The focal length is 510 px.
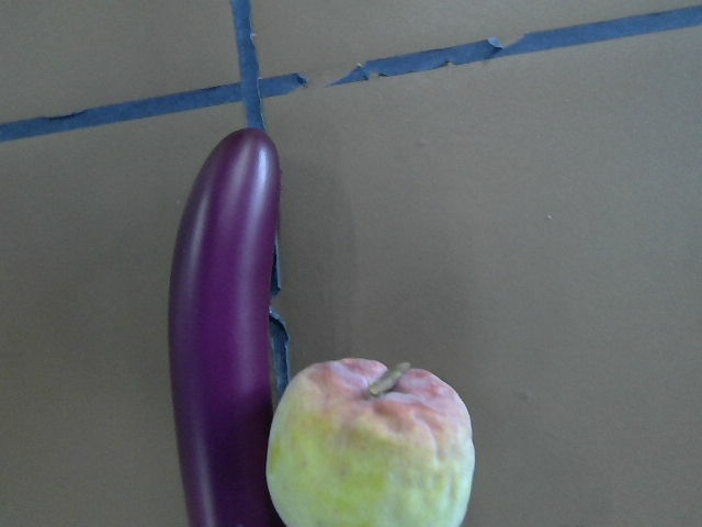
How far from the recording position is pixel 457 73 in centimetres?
25.2

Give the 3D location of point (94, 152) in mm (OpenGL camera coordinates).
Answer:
(-132, 56, -261)

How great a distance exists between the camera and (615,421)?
0.229 m

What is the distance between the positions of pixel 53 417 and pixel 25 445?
0.062 ft

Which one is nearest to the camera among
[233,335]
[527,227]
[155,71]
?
[233,335]

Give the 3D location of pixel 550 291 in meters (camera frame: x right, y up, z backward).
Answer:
(0.093, -0.014, -0.238)

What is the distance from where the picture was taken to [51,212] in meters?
0.259

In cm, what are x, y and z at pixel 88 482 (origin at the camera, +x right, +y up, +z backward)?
(-12.6, -10.6, -24.2)

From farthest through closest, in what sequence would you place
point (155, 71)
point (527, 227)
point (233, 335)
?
point (155, 71) → point (527, 227) → point (233, 335)

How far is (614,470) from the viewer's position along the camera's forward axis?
227mm

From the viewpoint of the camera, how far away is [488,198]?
0.244 m

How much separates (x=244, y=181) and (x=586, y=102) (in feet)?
0.552

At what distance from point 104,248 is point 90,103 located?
0.077m

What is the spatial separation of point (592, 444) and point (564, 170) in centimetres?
12.7

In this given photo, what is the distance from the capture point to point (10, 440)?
0.811ft

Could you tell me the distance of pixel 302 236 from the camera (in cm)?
24.8

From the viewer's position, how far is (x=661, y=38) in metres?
0.247

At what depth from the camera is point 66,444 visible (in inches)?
9.64

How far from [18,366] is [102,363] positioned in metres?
0.044

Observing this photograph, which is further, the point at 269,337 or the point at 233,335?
the point at 269,337

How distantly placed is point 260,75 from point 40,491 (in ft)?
0.758

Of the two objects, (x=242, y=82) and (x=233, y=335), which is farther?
(x=242, y=82)

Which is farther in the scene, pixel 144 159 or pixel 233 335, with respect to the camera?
pixel 144 159
